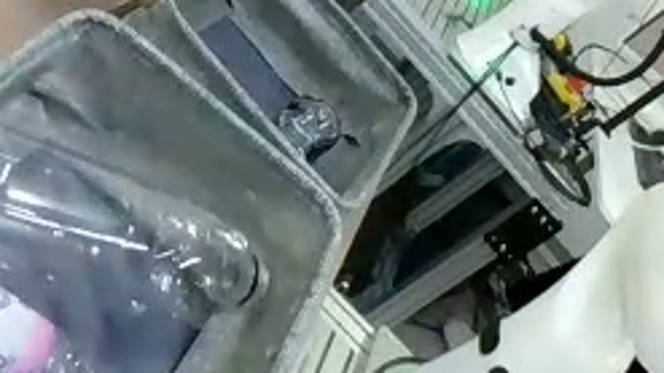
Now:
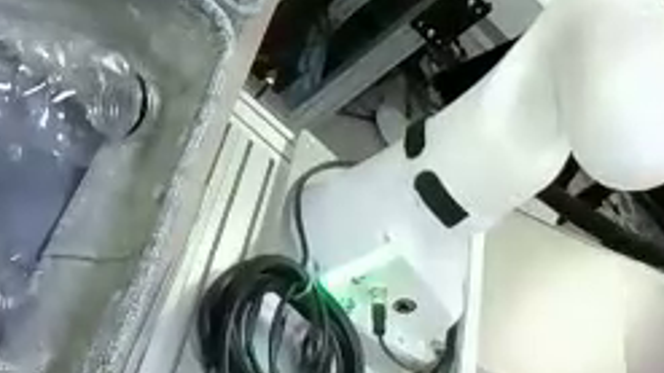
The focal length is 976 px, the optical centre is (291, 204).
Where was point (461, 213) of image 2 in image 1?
out of view
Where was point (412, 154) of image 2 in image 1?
[486, 350]
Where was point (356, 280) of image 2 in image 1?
out of view
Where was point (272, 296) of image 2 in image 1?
out of view
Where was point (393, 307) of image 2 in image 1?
out of view
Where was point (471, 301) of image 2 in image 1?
out of view
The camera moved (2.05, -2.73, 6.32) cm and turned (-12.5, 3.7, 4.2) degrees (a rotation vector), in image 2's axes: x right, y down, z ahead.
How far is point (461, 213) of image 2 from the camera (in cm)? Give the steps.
Same point in image 1: out of view, so can't triangulate
Estimated depth ≈ 84.8 cm
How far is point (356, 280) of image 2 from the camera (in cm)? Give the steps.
Same point in image 1: out of view, so can't triangulate
Estimated depth ≈ 90.3 cm
